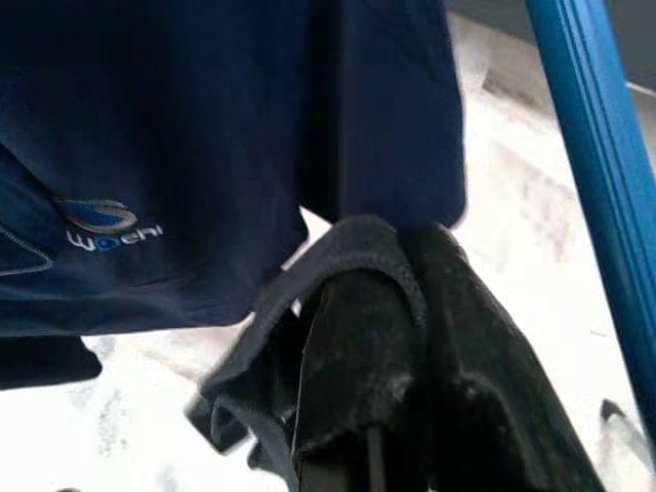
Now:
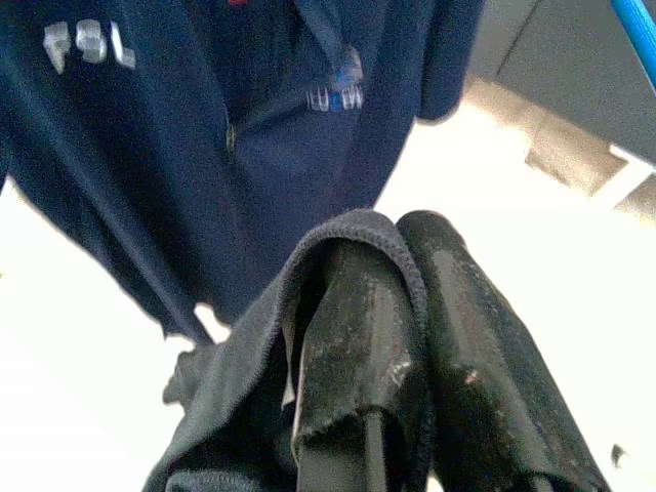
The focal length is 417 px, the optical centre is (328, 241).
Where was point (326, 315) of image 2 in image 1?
on the gripper
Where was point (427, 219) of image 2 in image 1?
on the gripper
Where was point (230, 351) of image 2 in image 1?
on the gripper
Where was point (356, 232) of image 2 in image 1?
moved
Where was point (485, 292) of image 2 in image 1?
on the gripper
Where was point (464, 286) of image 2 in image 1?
on the gripper
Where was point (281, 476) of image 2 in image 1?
on the gripper
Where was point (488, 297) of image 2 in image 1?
on the gripper
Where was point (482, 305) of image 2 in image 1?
on the gripper
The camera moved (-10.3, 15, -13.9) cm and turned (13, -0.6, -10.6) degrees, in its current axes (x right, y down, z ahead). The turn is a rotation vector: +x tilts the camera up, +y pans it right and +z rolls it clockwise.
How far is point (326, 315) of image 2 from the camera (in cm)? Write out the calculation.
Same point in image 1: it moves with the camera, so can't triangulate
Depth ≈ 6.3 cm
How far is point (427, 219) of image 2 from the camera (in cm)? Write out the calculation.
Same point in image 1: it moves with the camera, so can't triangulate
Depth ≈ 8.4 cm
